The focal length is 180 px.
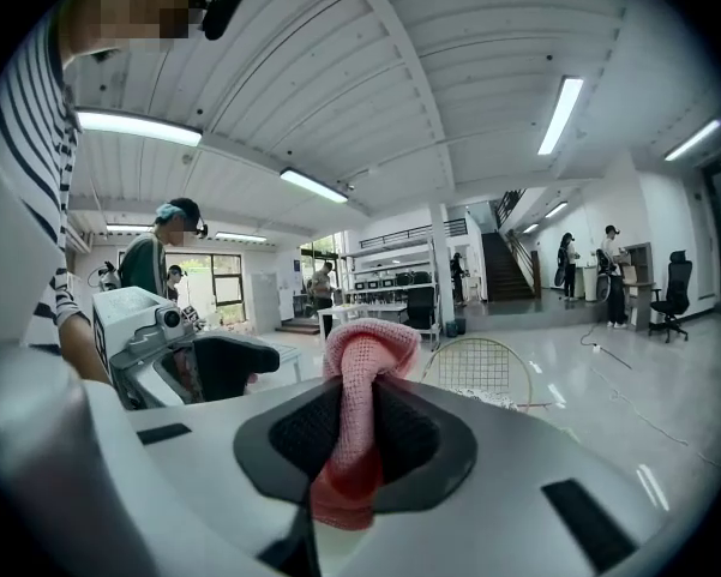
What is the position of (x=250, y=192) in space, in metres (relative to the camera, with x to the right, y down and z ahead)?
(-1.848, -1.607, 2.551)

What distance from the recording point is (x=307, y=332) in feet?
14.607

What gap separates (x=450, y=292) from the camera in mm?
3293

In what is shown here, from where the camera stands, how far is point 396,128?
5.512 ft

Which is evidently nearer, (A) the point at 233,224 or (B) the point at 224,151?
(B) the point at 224,151

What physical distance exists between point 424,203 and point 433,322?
7.705ft

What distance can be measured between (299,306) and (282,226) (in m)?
2.855

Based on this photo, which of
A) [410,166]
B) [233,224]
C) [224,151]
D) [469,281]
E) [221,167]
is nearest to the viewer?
[224,151]

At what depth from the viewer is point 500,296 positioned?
4.403 meters

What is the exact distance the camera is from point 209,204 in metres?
2.546

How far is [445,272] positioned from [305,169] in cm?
302.4

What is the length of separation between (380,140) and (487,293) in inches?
188.98

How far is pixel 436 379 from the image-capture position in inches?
72.75

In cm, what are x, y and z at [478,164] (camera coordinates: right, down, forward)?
(192.6, -202.3, 231.7)

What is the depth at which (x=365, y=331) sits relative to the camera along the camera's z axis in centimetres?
10.5

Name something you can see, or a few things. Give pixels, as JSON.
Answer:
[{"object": "pink cloth", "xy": [361, 356]}]

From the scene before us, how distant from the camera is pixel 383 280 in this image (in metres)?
3.610

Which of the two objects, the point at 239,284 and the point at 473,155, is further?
the point at 239,284
